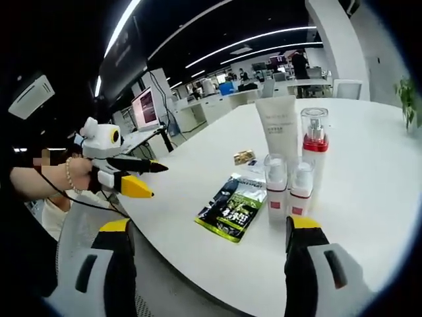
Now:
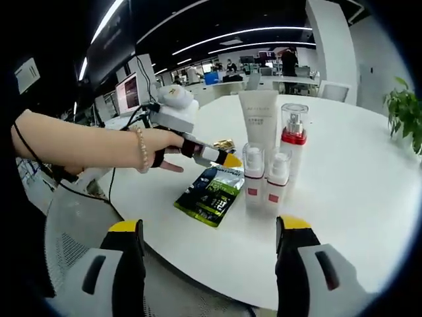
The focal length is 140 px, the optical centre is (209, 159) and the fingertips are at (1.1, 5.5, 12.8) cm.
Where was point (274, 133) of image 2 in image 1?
[295, 142]
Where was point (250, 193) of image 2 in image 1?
[273, 207]
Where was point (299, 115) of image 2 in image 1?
[319, 120]
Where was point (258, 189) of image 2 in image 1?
[281, 201]
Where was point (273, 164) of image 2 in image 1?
[296, 175]
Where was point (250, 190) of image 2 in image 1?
[273, 203]
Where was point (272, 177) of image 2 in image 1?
[296, 189]
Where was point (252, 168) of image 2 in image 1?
[275, 180]
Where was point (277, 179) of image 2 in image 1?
[301, 191]
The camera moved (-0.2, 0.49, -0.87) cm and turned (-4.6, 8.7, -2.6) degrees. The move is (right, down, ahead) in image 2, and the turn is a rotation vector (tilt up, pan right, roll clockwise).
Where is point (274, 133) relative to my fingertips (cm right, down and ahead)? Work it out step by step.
Match in image 1: (295, 142)
Lens distortion: too large to triangulate
Depth by eye ~ 19.8 cm
Right of the camera ~ 10.1 cm
Down from the camera ~ -3.9 cm
Offset = (right, down, depth) - fingertips = (10.1, -3.9, 19.8) - (1.1, 5.5, 12.8) = (9.0, -9.4, 7.0) cm
Is that point where the fingertips would close? no
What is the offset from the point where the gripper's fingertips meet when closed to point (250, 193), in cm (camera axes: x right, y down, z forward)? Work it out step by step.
Match in image 1: (273, 207)
Lens distortion: too large to triangulate
Depth by eye ~ 21.0 cm
Right of the camera ~ 6.6 cm
Down from the camera ~ 5.5 cm
Offset = (right, down, depth) - fingertips = (6.6, 5.5, 21.0) - (1.1, 5.5, 12.8) = (5.5, 0.0, 8.2) cm
Is that point where the fingertips would close? no
